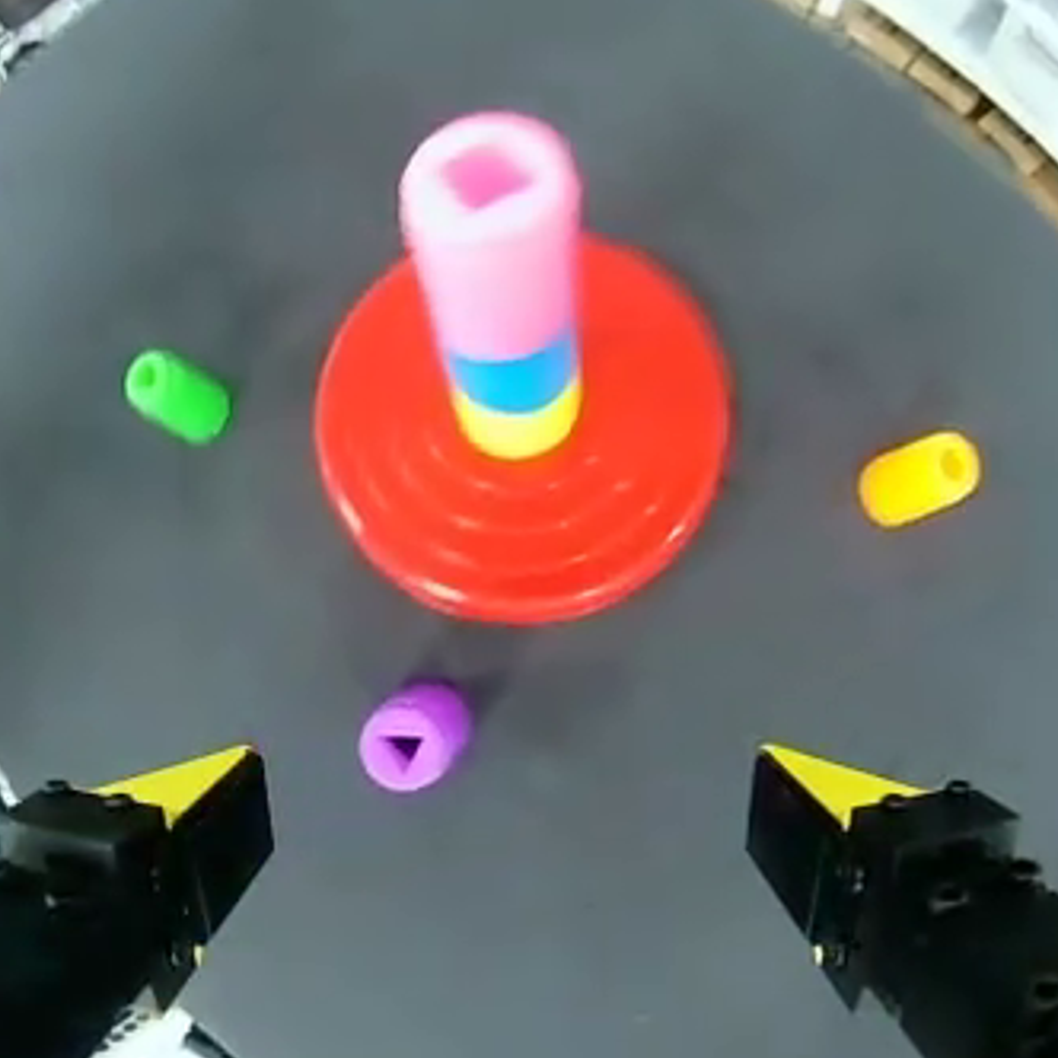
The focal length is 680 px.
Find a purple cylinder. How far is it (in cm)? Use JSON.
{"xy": [412, 744], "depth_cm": 23.1}
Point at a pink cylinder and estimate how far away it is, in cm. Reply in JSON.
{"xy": [489, 192], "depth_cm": 13.0}
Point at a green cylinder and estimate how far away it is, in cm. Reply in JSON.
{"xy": [170, 393], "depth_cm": 24.4}
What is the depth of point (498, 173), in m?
0.13
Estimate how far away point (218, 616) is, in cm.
27.8
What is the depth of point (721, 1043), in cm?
23.9
